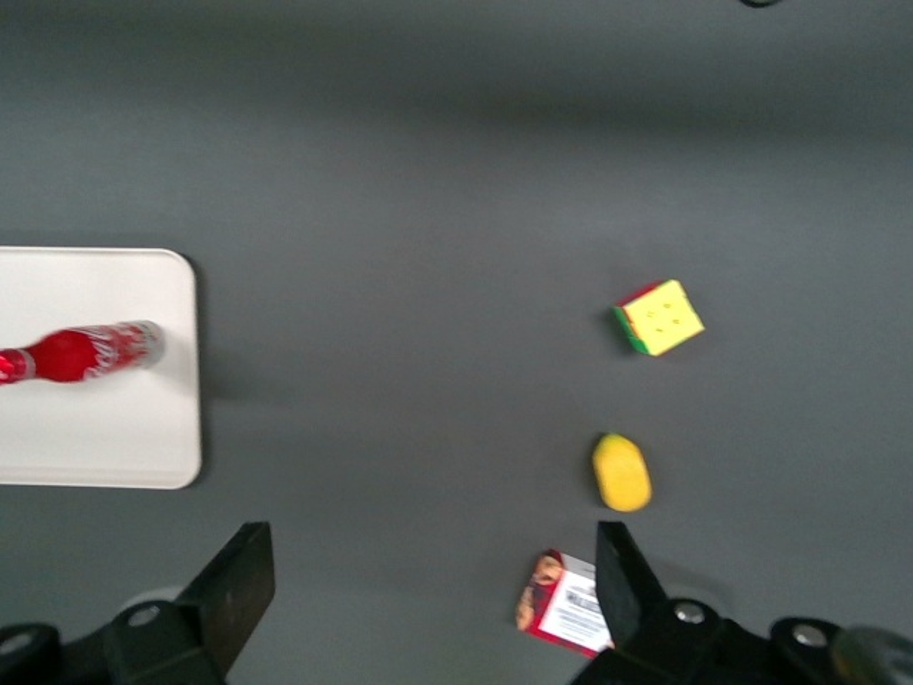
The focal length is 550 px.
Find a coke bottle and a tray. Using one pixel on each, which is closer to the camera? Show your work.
Coke bottle: at (72, 356), depth ≈ 47.2 cm
Tray: at (121, 428), depth ≈ 60.5 cm
Compare the depths: 47.2 < 60.5
Closer to the camera: coke bottle
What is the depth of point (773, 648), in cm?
9.1
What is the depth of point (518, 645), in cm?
62.6
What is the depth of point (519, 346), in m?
0.592
